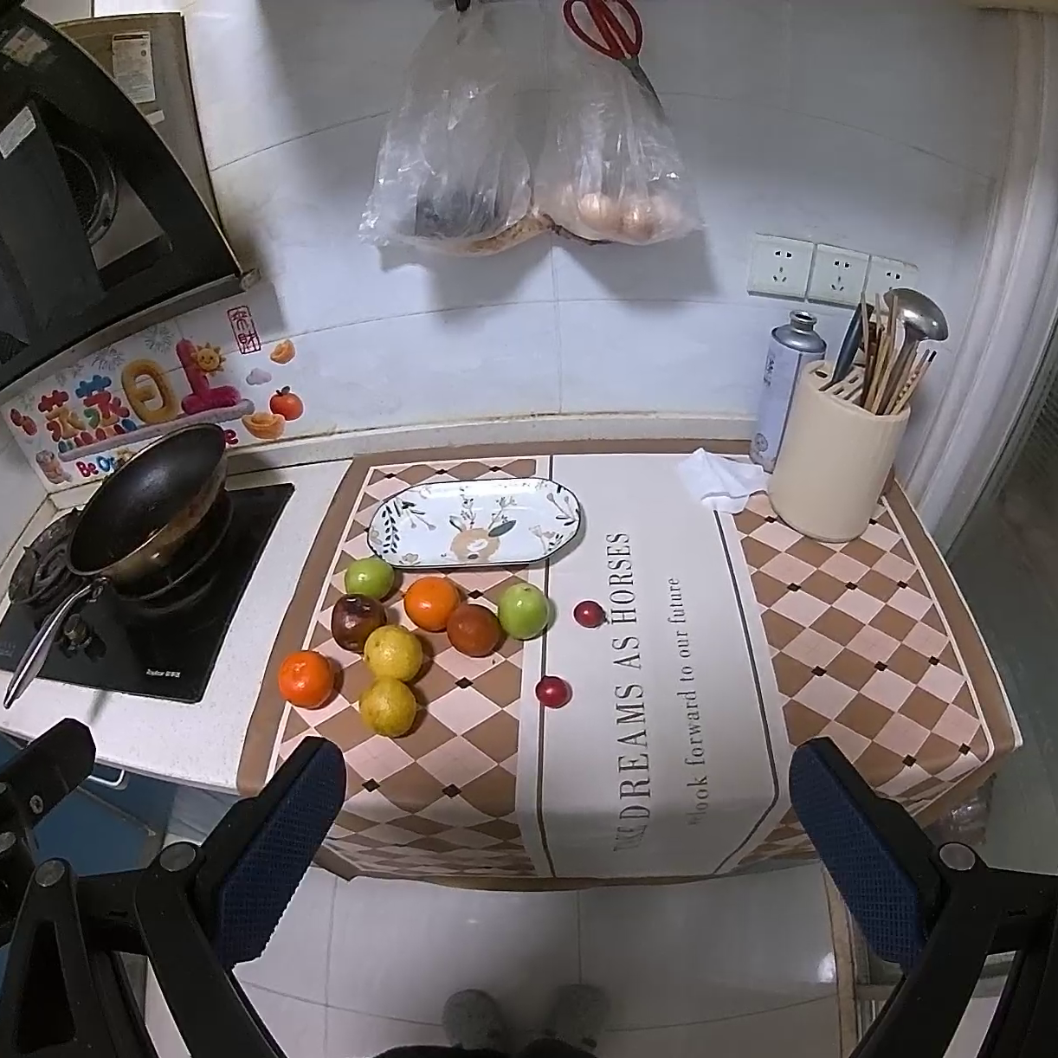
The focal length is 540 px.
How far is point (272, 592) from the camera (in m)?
0.64
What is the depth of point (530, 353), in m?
0.70
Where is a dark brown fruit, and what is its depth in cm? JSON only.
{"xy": [356, 615], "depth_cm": 53.8}
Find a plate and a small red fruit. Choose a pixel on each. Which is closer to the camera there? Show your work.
Plate: pixel (510, 521), depth ≈ 69.0 cm
Small red fruit: pixel (553, 693), depth ≈ 51.7 cm
Compare the depths: 51.7 < 69.0
Closer to the camera: small red fruit
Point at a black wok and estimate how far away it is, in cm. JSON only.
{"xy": [145, 513], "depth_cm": 65.6}
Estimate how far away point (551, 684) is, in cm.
51.7
